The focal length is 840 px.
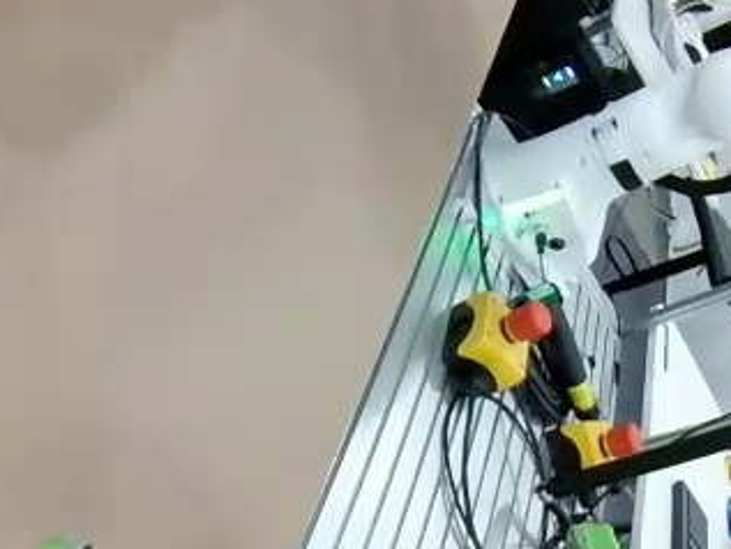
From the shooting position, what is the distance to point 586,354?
3.814ft

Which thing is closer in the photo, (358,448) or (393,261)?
(393,261)

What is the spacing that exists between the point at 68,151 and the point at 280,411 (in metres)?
0.171

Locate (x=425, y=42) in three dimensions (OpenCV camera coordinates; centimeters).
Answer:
(5.5, -20.9, 73.5)

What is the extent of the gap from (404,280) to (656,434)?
731 millimetres

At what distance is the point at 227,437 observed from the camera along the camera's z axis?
15.61 inches

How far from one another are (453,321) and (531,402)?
0.162 meters

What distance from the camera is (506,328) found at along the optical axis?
2.787ft

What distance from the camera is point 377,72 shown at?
64.6cm

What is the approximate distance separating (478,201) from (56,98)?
699 millimetres

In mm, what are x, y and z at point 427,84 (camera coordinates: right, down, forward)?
(54, -164, 710)

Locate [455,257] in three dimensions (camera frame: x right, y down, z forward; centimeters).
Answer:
(10.2, -2.0, 94.8)

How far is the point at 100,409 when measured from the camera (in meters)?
0.344

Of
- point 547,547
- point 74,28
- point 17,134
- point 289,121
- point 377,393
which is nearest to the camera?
point 17,134

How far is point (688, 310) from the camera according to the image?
1274mm

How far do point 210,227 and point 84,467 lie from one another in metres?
0.158

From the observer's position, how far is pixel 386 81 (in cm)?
65.3

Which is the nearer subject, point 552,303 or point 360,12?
point 360,12

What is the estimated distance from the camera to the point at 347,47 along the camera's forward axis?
24.44 inches

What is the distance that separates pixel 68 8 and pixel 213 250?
15.3cm

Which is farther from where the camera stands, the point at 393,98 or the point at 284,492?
the point at 393,98

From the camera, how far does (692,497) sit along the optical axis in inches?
46.32

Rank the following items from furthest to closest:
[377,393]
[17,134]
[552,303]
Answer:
[552,303] → [377,393] → [17,134]
